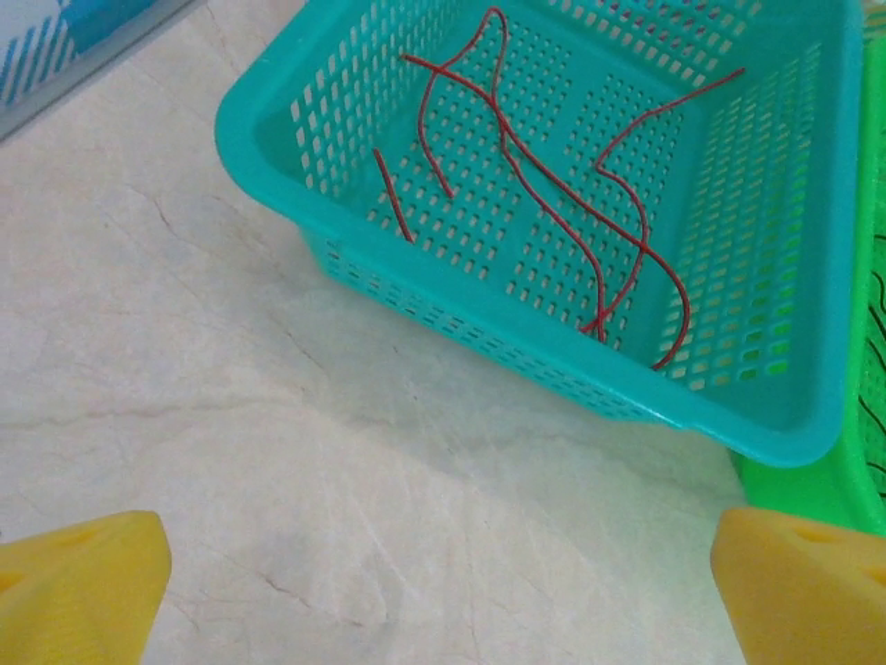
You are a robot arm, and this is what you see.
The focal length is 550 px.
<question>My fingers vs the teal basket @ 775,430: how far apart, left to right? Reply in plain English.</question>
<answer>The side offset from the fingertips to the teal basket @ 775,430 works out to 5.1 inches to the right.</answer>
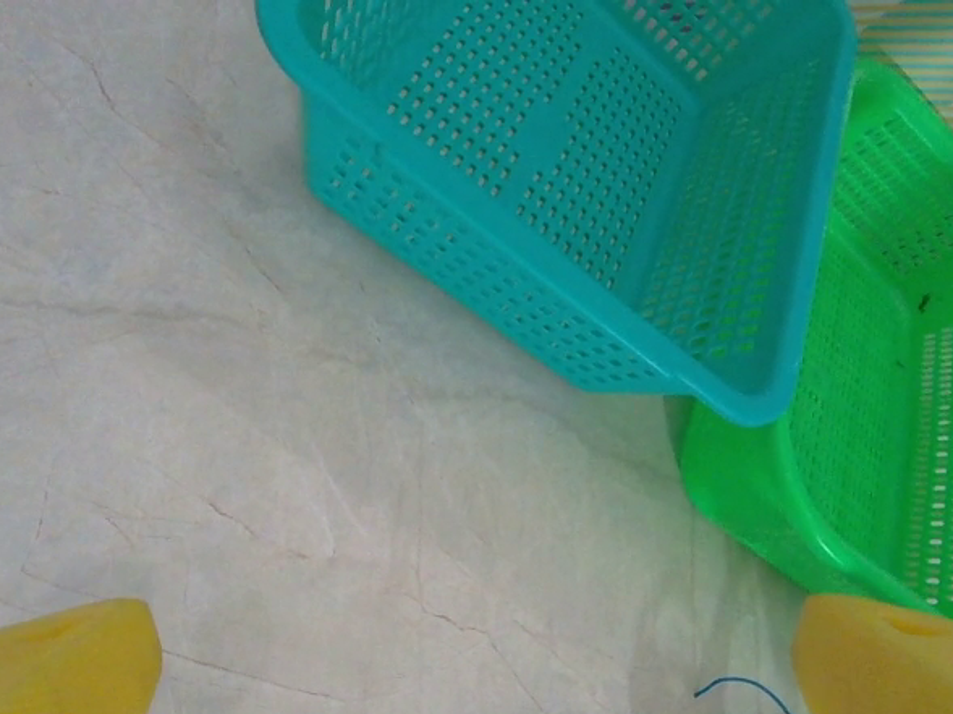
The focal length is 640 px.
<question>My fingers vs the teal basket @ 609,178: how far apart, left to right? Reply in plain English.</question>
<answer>The side offset from the fingertips to the teal basket @ 609,178 works out to 3.5 inches to the right.</answer>
